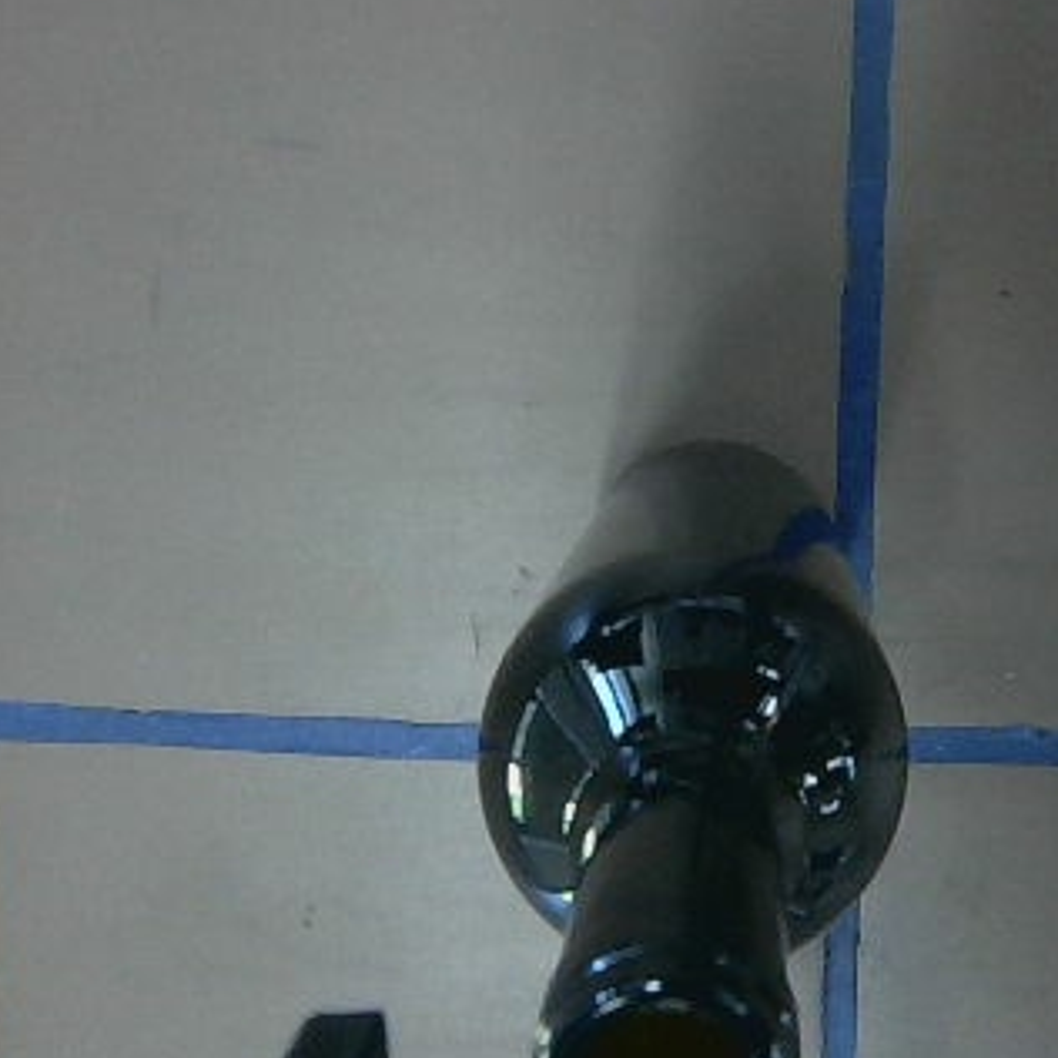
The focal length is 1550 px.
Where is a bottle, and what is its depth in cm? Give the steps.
Pixel: (691, 734)
Endpoints: (479, 748), (862, 889)
Span in the image = sqrt((862 - 479)**2 + (889 - 748)**2) = 408 px
Actual span ~ 6.6 cm
Distance from the camera = focal length * actual span / span in the image = 1550 * 6.6 / 408 = 25.1 cm
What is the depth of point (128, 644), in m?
0.411
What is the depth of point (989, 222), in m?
0.389
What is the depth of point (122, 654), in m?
0.412
